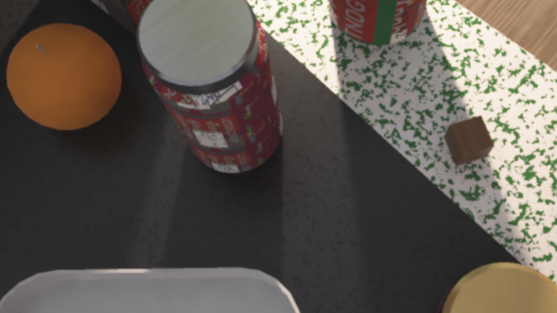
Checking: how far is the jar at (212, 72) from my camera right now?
31.8 centimeters
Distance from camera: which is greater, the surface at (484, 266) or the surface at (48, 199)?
The surface at (48, 199)
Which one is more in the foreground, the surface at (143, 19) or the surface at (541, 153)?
The surface at (143, 19)
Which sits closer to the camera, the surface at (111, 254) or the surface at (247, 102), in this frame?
The surface at (247, 102)
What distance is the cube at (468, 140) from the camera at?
41.8 centimeters
